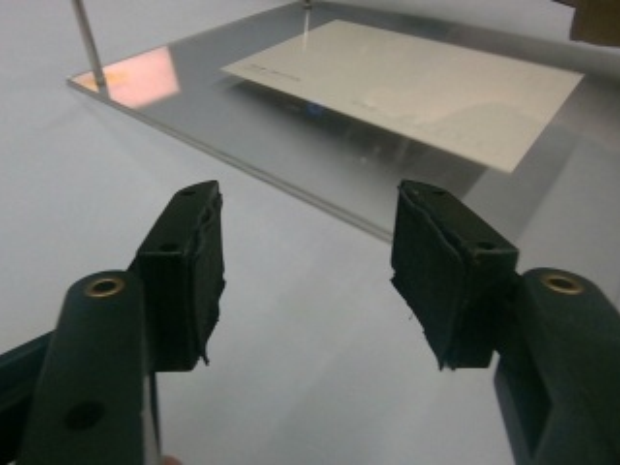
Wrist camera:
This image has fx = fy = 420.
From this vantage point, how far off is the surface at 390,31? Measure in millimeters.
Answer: About 387 millimeters
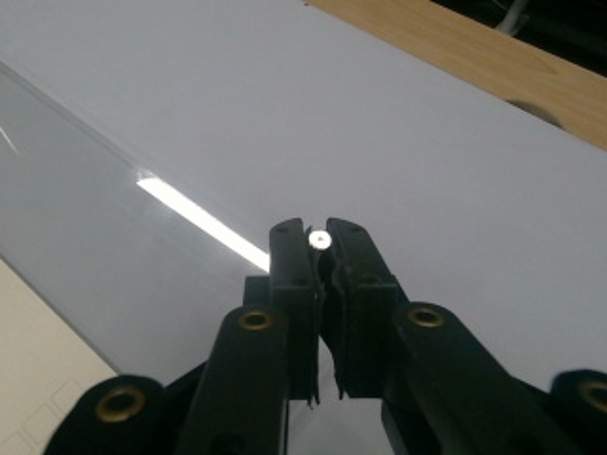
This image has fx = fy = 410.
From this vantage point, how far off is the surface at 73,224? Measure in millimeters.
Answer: About 164 millimeters
